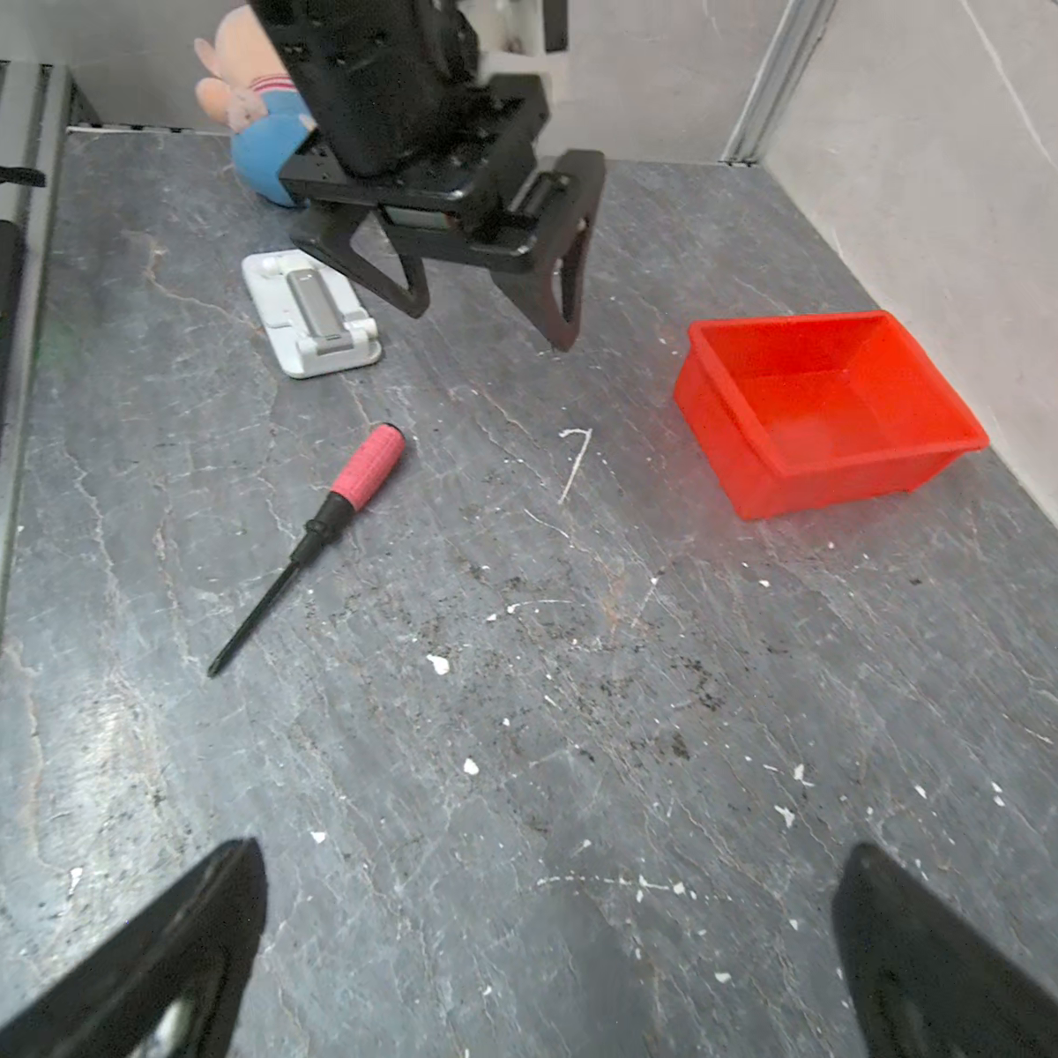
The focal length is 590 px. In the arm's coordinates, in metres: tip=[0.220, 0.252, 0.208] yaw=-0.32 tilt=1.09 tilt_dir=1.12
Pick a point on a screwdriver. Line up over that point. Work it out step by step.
Screwdriver: pixel (374, 460)
Where the gripper would land: (435, 925)
Offset right in the picture ≈ -0.061 m
Offset up in the picture ≈ 0.215 m
Picture right, in the arm's axes = (cos(yaw), sin(yaw)) = (cos(-0.32), sin(-0.32)) = (0.949, -0.315)
Picture up, in the arm's axes = (-sin(yaw), cos(yaw)) = (0.315, 0.949)
Move = offset right · picture right + offset up · picture up = -0.061 · (0.949, -0.315) + 0.215 · (0.315, 0.949) = (0.010, 0.223) m
Goal = tip + move = (0.220, 0.252) + (0.010, 0.223) = (0.230, 0.475) m
Length of the move = √(0.010² + 0.223²) = 0.223 m
Lined up before moving (within 0.02 m)? 0.223 ≥ 0.02, so no
